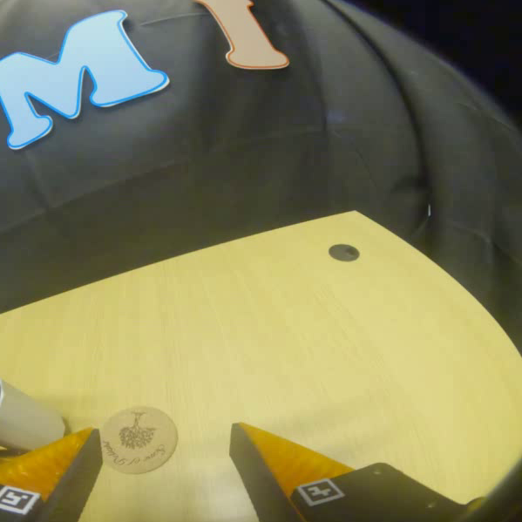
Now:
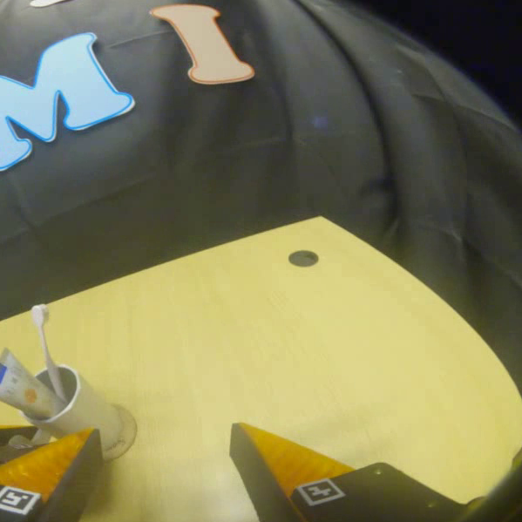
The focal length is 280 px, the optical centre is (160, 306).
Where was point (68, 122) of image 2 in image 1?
[94, 98]
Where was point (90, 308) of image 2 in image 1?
[112, 297]
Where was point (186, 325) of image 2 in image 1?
[224, 319]
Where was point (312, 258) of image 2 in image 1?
[352, 253]
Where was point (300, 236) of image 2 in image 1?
[336, 230]
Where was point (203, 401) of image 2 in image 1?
[249, 405]
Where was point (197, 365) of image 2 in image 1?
[240, 364]
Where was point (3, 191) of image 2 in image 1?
[18, 170]
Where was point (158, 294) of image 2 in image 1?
[188, 284]
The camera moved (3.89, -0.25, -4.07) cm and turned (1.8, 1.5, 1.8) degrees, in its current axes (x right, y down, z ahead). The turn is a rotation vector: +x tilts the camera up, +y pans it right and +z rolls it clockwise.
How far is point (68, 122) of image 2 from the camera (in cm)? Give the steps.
Match in image 1: (94, 98)
Lens distortion: too large to triangulate
Depth by eye ~ 43.2 cm
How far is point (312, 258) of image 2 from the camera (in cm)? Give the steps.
Match in image 1: (352, 253)
Lens distortion: too large to triangulate
Depth by eye ~ 43.9 cm
